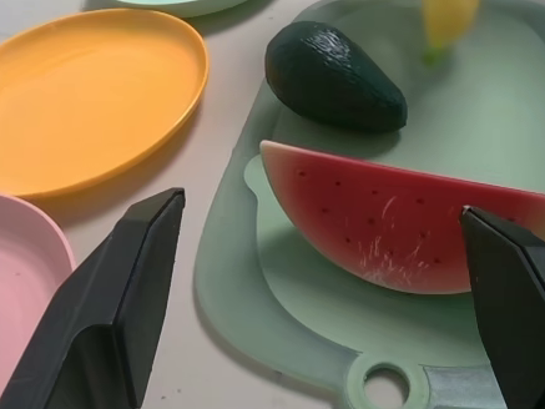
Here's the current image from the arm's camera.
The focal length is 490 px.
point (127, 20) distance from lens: 411 millimeters
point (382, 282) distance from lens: 231 millimeters
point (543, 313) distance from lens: 87 millimeters
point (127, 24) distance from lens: 411 millimeters
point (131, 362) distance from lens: 87 millimeters
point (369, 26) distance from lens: 385 millimeters
